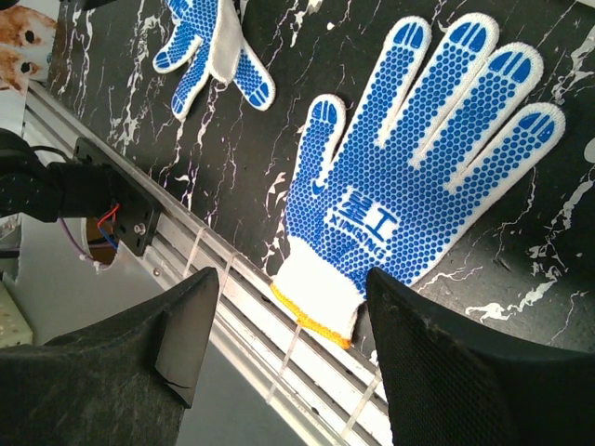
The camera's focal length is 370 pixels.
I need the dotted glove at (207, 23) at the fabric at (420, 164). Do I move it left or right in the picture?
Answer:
Right.
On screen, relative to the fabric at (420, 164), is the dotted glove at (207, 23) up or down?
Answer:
Up.
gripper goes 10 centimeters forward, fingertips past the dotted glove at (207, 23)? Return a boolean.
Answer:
False
